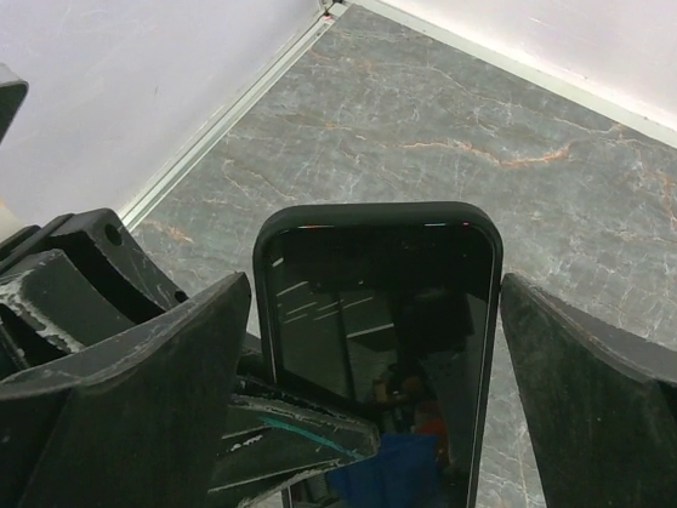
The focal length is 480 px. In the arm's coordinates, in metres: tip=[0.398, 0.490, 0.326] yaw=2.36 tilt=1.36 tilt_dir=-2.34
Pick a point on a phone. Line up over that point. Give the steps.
Phone: at (377, 295)
Going straight down, the gripper lands at: (373, 284)
Offset right in the picture ≈ 0.001 m
Offset up in the picture ≈ -0.004 m
Picture right, in the arm's axes = (cos(yaw), sin(yaw)) = (cos(2.36), sin(2.36)) = (-0.710, 0.704)
Picture up, in the arm's axes = (-sin(yaw), cos(yaw)) = (-0.704, -0.710)
Move = offset right × picture right + offset up × picture up = 0.001 × (-0.710, 0.704) + (-0.004) × (-0.704, -0.710) = (0.002, 0.004) m
Goal = tip + move = (0.398, 0.490) + (0.002, 0.004) = (0.400, 0.494) m
Distance to move = √(0.002² + 0.004²) = 0.004 m
Already lined up (within 0.02 m)? 0.004 < 0.02, so yes
